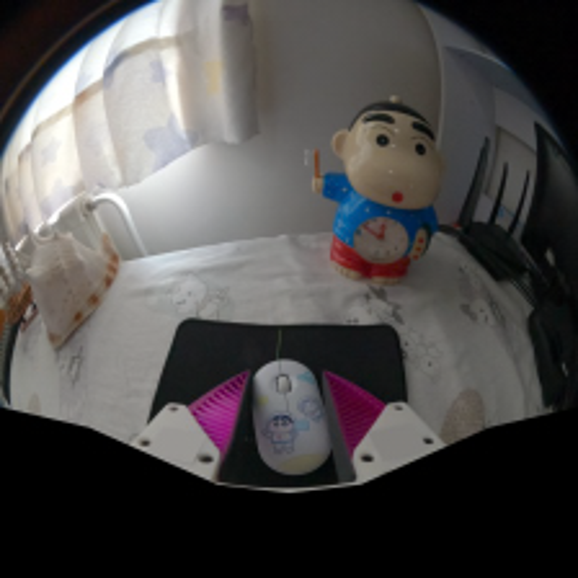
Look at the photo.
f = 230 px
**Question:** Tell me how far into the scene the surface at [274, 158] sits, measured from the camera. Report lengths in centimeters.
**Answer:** about 46.4 centimeters

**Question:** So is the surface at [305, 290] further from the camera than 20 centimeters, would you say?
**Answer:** yep

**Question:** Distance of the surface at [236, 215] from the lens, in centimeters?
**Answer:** about 56.6 centimeters

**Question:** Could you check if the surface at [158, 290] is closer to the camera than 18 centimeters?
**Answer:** nope

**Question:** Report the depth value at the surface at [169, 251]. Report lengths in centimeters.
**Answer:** about 61.7 centimeters

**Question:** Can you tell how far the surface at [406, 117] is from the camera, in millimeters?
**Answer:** about 139 millimeters

